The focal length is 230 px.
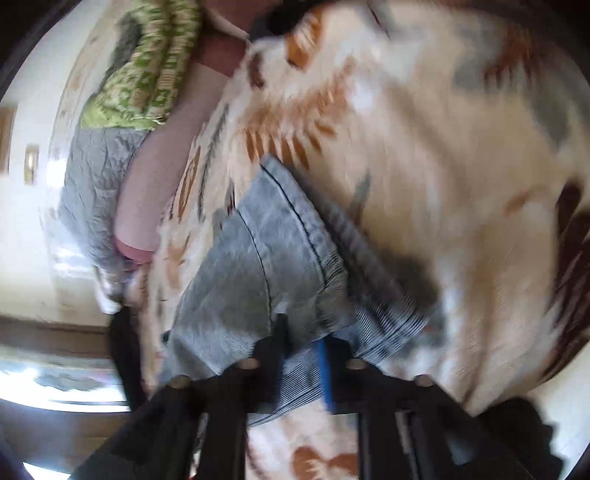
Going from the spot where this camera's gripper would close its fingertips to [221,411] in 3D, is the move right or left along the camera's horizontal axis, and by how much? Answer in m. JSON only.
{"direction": "left", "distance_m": 0.025}

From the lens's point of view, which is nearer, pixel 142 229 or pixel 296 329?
pixel 296 329

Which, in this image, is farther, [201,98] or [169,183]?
[169,183]

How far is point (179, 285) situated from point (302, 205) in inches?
13.42

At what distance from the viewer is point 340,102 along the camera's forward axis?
159 mm

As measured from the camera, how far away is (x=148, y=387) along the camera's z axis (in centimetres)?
56.0

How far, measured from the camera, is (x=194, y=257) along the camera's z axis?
34.2 centimetres

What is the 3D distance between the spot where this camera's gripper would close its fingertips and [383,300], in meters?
0.05

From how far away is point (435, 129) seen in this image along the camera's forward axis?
10.0 centimetres

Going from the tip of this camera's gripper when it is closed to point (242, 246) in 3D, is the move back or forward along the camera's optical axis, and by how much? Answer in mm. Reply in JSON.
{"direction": "forward", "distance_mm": 69}

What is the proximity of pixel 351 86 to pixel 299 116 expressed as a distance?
2.51 inches

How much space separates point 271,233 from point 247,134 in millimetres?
151

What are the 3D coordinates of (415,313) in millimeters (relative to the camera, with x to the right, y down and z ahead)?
(56, 25, 96)

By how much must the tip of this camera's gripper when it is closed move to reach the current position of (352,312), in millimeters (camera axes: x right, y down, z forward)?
(25, -11, -22)

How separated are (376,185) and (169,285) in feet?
1.53

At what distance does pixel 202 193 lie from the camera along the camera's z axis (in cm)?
34.8

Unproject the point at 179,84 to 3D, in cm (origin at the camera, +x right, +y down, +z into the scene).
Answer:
(-28.1, -41.3, 35.8)

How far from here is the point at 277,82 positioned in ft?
0.77

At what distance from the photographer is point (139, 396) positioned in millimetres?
569

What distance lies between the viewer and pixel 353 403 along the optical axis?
0.211 feet

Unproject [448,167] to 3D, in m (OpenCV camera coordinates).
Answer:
(0.080, -0.050, 0.094)

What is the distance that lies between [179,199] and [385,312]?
512mm

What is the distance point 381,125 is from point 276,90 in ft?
0.61

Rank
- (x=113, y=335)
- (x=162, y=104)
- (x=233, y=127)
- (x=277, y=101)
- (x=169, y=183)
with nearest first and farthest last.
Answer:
1. (x=277, y=101)
2. (x=233, y=127)
3. (x=162, y=104)
4. (x=169, y=183)
5. (x=113, y=335)

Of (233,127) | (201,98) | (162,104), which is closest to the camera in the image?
(233,127)

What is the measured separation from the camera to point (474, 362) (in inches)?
3.07

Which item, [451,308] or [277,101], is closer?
[451,308]
